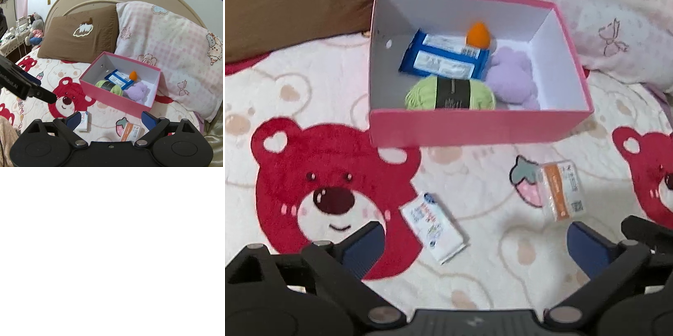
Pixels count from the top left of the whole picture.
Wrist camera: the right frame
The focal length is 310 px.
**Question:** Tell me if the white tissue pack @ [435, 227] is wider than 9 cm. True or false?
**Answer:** false

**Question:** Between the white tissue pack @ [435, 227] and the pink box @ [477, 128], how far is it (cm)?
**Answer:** 13.2

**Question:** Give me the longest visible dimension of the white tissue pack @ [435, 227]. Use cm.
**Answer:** 8.3

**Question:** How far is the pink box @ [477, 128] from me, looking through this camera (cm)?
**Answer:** 38.3

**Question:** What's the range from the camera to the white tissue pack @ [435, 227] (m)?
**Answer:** 0.365

